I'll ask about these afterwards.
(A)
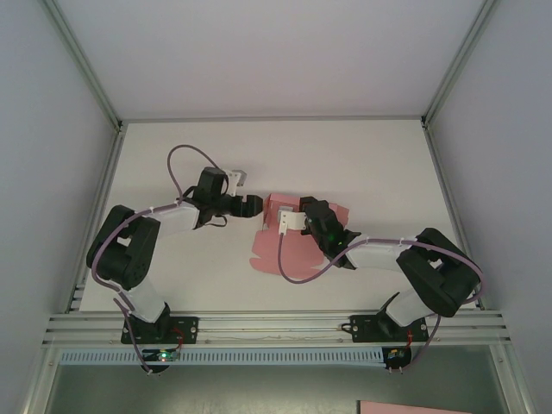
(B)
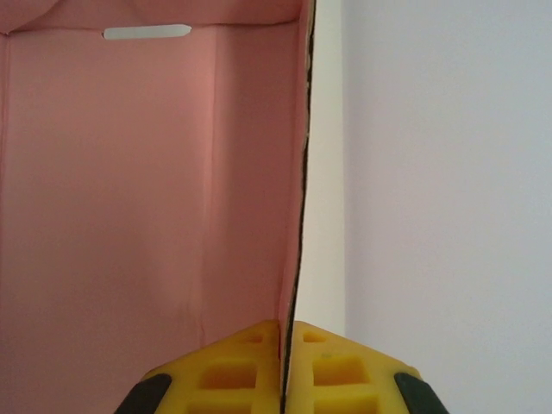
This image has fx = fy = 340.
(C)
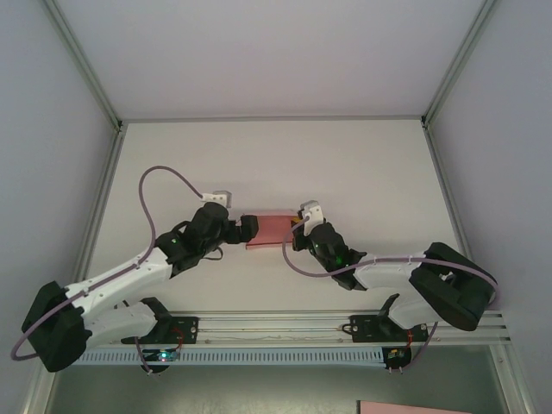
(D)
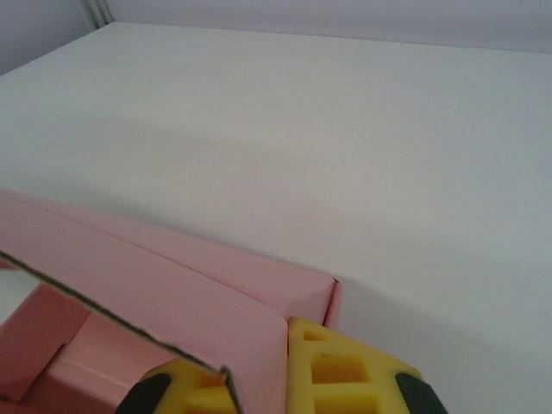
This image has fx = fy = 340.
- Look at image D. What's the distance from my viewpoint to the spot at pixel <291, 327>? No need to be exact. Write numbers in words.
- nine centimetres
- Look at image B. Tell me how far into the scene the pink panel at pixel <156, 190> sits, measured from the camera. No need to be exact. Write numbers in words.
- seventeen centimetres
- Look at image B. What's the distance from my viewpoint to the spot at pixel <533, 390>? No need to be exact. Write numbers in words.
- forty-six centimetres
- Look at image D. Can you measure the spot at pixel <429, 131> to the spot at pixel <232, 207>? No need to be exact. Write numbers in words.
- nineteen centimetres
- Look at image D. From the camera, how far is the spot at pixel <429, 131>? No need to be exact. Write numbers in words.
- thirty centimetres
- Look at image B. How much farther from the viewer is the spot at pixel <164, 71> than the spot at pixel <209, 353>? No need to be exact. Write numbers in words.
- ten centimetres
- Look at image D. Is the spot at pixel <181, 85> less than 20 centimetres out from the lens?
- no
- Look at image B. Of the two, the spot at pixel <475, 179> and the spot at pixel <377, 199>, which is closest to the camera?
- the spot at pixel <475, 179>
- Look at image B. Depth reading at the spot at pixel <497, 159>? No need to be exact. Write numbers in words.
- forty-four centimetres
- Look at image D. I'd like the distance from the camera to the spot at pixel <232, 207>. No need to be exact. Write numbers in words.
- twenty-six centimetres
